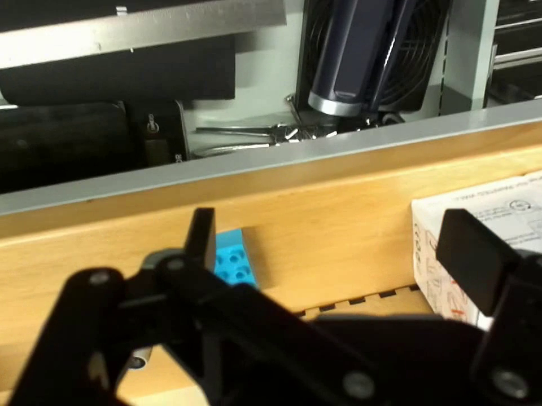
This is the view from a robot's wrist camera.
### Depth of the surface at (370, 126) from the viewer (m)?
around 0.380 m

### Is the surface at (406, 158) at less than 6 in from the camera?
no

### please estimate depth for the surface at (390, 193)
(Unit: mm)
around 317 mm

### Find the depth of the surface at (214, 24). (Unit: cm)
around 34.0 cm

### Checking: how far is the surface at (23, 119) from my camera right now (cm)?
around 37.1 cm

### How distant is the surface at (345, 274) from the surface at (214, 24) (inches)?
around 9.3 in

